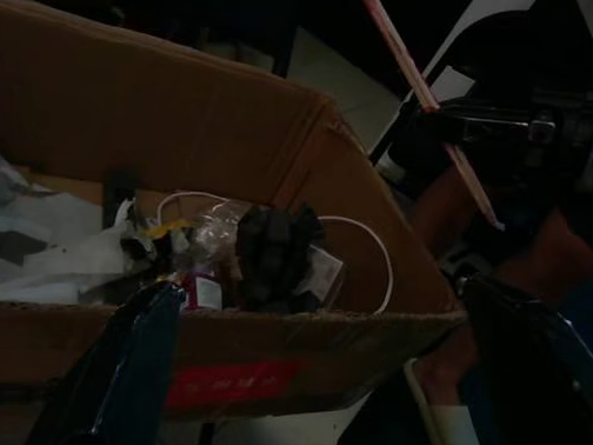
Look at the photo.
Identify the one closer to the camera: point (585, 101) or point (335, 167).
=> point (585, 101)
Quick sanity check: point (302, 271) more than 110 centimetres out from the camera? Yes or no?
=> no
How do point (150, 269) and point (366, 184) compare, which is closer to the camera?
=> point (150, 269)
Could you estimate how far point (237, 376) is from the camera (centimeters)?
=> 35.5
Is point (78, 226) out past 100 centimetres from the camera? Yes or no?
=> no
dist point (366, 184) to point (150, 269) (centimeters)?
=> 22.8
